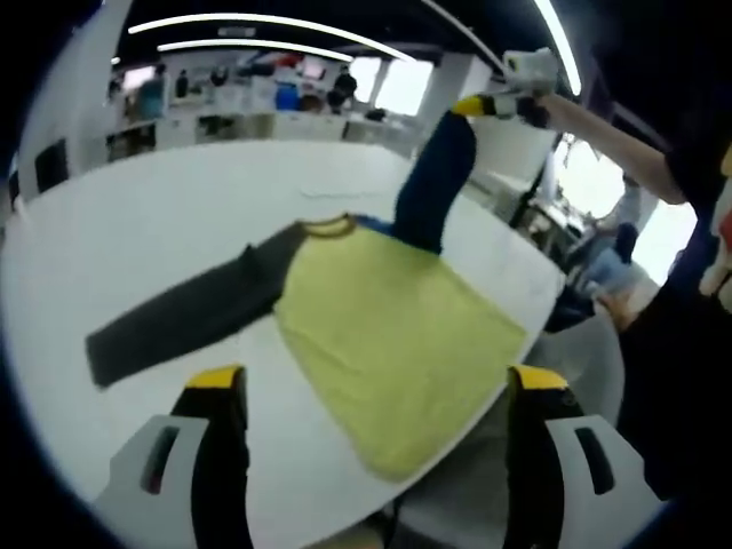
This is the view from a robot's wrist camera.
Q1. please estimate depth for the spot at pixel [549, 303]
a) 0.84 metres b) 0.52 metres
A1. b

Q2. Is the spot at pixel [230, 127] less than 7.4 metres from the camera?
a) No b) Yes
A2. b

Q3. Could you work out the distance between the spot at pixel [230, 127] and the spot at pixel [434, 117]?
a) 3.86 metres b) 10.73 metres c) 7.63 metres d) 5.43 metres
A3. a

Q4. The spot at pixel [366, 466] and the spot at pixel [399, 118]: how much farther off is the second one?
a) 1.62 metres b) 4.68 metres c) 2.75 metres d) 0.95 metres
A4. c

